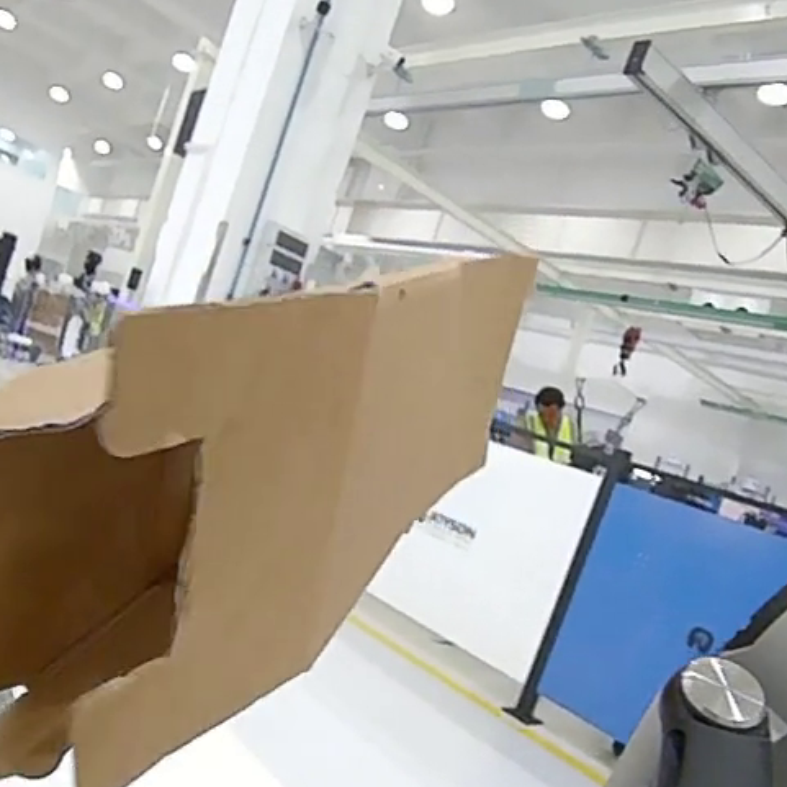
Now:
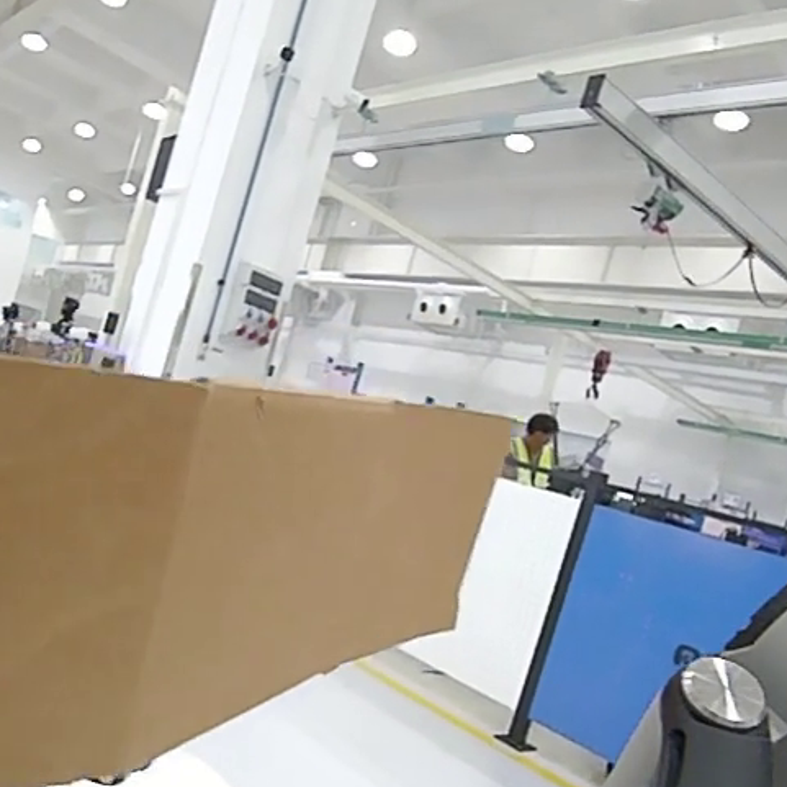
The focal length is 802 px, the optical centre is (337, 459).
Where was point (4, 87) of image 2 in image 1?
[32, 34]
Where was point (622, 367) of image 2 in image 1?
[649, 344]
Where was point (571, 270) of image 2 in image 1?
[602, 243]
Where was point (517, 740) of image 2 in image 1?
[525, 714]
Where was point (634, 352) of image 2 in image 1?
[661, 330]
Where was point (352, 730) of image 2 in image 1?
[361, 695]
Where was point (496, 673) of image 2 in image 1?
[507, 647]
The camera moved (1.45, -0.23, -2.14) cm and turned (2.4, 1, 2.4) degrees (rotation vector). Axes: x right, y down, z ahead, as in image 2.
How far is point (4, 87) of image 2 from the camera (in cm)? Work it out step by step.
In image 1: (32, 34)
Lens distortion: small
Without the rotation = (32, 34) rotated by (-2.4, -1, -2.4) degrees = (6, 86)
Shift in x = 6 - 4 = 2 px, too small to triangulate
Depth by eye: about 593.1 cm
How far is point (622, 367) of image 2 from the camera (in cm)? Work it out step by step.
In image 1: (649, 344)
Lens distortion: small
Without the rotation = (649, 344) rotated by (-2.4, -1, -2.4) degrees = (627, 366)
Shift in x = 627 - 622 = 5 px, too small to triangulate
Depth by eye: about 528.4 cm
